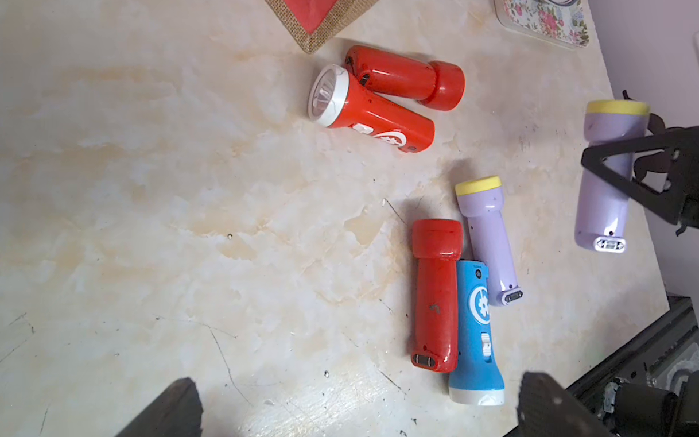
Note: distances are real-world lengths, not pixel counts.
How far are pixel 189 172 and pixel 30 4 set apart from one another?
5.29 inches

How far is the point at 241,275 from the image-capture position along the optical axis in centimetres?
28.6

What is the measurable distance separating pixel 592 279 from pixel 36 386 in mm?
588

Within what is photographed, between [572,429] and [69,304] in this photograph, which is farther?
[69,304]

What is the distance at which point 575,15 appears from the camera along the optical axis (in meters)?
0.599

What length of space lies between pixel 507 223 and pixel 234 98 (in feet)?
1.074

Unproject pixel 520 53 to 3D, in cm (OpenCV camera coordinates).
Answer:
(23.8, -21.5, 51.1)

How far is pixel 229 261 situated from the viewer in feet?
0.926

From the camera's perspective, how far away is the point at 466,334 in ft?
1.159

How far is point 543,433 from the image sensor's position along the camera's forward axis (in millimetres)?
89

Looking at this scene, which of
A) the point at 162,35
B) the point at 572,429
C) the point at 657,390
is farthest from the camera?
the point at 657,390

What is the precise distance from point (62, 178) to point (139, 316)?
0.302 feet

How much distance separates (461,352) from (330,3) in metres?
0.303

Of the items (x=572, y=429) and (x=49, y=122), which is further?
(x=49, y=122)

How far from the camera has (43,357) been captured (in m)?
0.226

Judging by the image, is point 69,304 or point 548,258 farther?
point 548,258

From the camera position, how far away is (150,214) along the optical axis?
0.851 feet

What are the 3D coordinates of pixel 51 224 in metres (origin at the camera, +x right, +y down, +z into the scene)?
(-0.176, 0.003, 0.232)

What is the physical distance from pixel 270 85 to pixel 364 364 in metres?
0.231

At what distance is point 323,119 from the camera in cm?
30.5

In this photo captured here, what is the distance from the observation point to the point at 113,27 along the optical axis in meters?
0.259

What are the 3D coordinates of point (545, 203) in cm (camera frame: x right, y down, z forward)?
(25.5, -2.0, 49.3)

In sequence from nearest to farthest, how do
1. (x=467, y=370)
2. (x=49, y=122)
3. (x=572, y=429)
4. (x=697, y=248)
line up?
(x=572, y=429) → (x=49, y=122) → (x=467, y=370) → (x=697, y=248)
